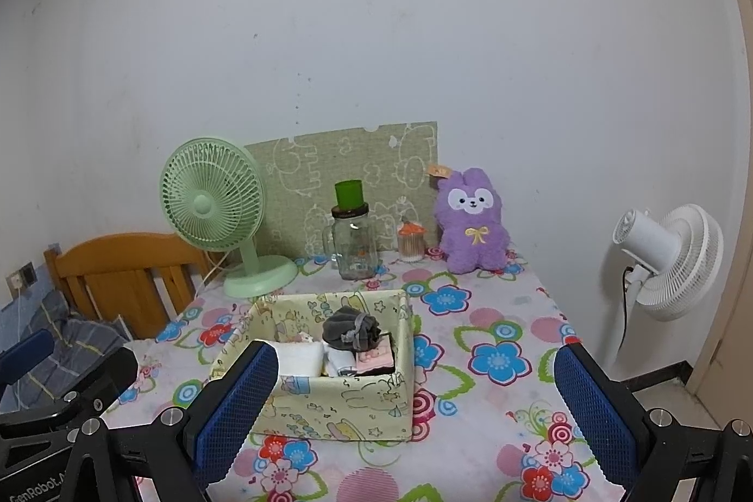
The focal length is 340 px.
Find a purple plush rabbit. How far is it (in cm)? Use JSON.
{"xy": [472, 219], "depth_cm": 62.6}
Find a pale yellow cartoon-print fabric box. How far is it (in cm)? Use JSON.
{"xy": [341, 407], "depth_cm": 27.4}
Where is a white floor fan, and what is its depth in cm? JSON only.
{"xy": [667, 257], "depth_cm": 58.8}
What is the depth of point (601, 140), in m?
0.683
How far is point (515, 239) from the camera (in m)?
0.773
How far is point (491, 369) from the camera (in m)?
0.388
